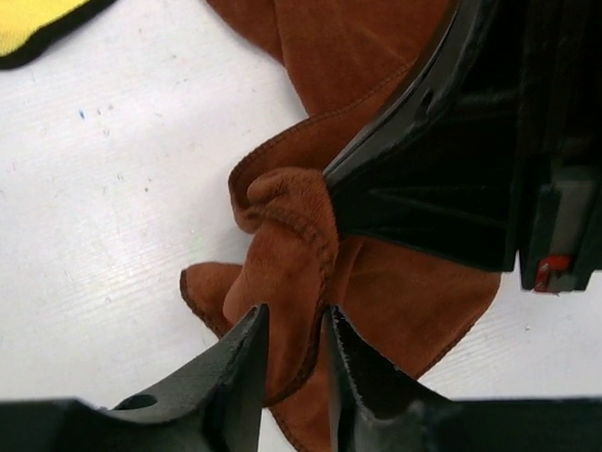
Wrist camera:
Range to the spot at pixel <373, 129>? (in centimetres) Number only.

14.1

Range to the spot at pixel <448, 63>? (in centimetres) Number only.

10.3

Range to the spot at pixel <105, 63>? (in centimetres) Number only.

28.3

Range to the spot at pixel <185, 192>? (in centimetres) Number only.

27.6

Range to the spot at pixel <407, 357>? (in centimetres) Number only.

26.7

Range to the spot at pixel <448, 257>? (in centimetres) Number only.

14.6

